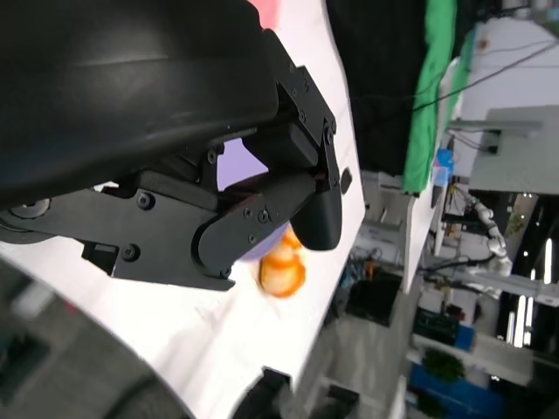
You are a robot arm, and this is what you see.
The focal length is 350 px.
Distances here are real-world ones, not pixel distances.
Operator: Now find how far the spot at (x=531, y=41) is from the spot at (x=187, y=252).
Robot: 222.0 centimetres
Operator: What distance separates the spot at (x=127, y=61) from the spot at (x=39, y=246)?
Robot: 23.5 centimetres
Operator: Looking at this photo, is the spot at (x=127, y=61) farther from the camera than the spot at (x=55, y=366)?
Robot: no
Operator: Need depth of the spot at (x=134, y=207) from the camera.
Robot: 8.1 centimetres
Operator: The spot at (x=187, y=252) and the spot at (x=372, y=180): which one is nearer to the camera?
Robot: the spot at (x=187, y=252)
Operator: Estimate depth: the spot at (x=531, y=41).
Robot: 171.1 centimetres
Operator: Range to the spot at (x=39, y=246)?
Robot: 23.9 centimetres
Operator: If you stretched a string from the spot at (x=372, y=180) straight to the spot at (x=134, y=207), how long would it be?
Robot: 118.5 centimetres
